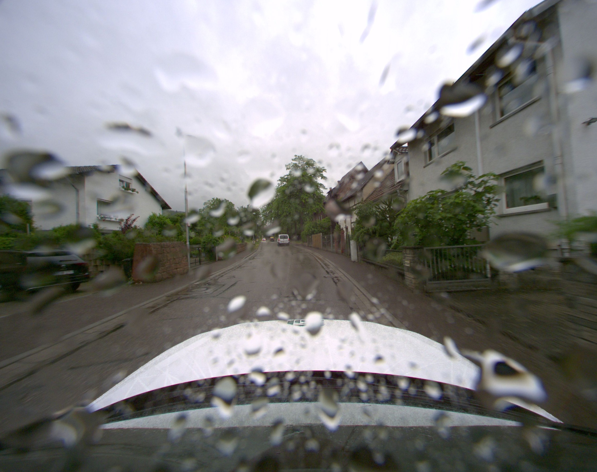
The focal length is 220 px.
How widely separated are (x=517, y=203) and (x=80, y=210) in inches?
916

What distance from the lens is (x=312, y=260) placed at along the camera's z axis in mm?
13067

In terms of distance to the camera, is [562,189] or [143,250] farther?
[143,250]

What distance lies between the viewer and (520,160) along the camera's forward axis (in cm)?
581

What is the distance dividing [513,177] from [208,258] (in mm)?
16448

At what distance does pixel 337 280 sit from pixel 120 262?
9.46 metres

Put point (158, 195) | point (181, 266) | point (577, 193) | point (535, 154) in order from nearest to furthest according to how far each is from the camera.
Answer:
point (577, 193), point (535, 154), point (181, 266), point (158, 195)

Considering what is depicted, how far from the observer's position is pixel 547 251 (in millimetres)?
5245

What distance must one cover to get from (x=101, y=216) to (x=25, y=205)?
232 inches

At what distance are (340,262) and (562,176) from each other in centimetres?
805

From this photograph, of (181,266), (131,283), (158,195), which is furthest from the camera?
(158,195)

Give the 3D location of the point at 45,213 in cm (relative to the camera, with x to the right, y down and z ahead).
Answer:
(-1763, -145, 1529)

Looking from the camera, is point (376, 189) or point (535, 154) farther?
point (376, 189)

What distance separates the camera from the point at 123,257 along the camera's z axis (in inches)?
390

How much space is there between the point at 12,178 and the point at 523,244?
27765 mm

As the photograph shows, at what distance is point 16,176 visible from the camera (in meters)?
14.5

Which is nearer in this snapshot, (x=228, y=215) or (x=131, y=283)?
(x=131, y=283)

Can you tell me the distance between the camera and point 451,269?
582 centimetres

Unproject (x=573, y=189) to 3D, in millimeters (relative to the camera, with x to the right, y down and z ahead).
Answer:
(5764, -942, 4748)

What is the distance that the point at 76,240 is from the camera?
37.6ft

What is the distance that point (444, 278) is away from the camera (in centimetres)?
535

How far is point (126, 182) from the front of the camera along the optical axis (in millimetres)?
19841

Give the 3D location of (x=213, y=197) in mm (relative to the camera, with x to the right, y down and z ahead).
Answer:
(-28407, -11703, 71432)
